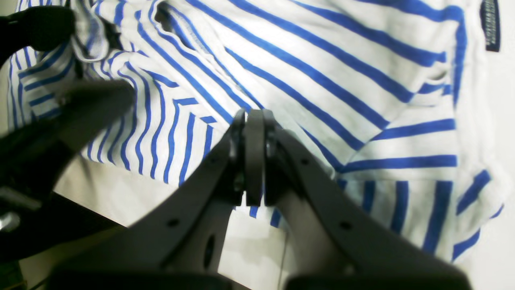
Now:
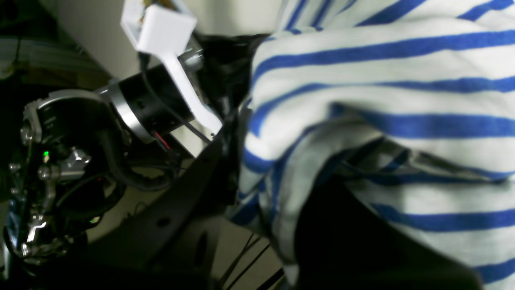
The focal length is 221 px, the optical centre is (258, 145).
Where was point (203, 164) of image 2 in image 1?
on the gripper
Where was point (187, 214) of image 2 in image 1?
on the gripper
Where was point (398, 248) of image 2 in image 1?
on the gripper
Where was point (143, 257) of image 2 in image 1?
on the gripper
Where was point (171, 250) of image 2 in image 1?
on the gripper
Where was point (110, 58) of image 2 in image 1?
out of view
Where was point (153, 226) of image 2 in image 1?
on the gripper
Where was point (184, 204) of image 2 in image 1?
on the gripper
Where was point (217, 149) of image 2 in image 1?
on the gripper
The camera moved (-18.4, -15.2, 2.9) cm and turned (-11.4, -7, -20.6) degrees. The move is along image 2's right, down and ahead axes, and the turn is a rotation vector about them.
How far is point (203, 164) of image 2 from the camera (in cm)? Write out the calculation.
Match in image 1: it moves with the camera, so can't triangulate
Depth ≈ 8.1 cm
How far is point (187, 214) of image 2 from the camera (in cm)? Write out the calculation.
Match in image 1: it moves with the camera, so can't triangulate
Depth ≈ 6.0 cm
